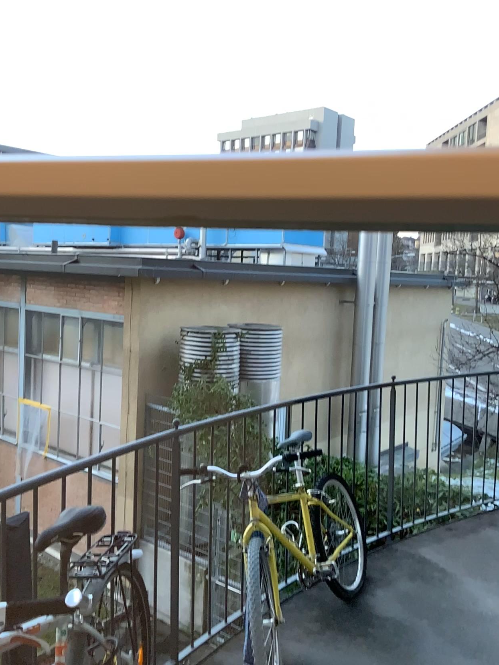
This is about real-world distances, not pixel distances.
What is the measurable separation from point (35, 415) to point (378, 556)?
50 centimetres

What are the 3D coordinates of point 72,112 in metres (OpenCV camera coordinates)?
(-0.26, -0.32, 0.93)

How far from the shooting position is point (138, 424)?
4.18 ft

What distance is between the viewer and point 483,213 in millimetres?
266

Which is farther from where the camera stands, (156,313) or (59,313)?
(156,313)

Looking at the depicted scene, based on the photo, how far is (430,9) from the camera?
4211 millimetres

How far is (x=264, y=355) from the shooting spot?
1893 millimetres

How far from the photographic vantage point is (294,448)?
26.5 inches

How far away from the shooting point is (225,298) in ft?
5.20

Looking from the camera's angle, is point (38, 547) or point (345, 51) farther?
point (345, 51)

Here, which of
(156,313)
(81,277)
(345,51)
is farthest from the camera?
(345,51)

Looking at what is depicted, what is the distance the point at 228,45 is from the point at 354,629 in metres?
1.34

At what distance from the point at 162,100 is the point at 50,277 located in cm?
52

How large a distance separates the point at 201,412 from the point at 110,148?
2.37 ft

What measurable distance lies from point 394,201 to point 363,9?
3.07 m

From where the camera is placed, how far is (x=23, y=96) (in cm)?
82

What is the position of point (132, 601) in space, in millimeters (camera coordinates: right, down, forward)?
(-235, 540, 1296)

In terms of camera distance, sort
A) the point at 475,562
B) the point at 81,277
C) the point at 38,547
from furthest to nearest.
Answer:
the point at 81,277
the point at 38,547
the point at 475,562

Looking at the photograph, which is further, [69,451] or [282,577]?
[69,451]

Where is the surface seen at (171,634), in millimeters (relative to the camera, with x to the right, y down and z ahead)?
(-182, 702, 1502)

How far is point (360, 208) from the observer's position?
0.28 m

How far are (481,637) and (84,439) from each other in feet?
2.09

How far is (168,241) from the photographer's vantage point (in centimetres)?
136
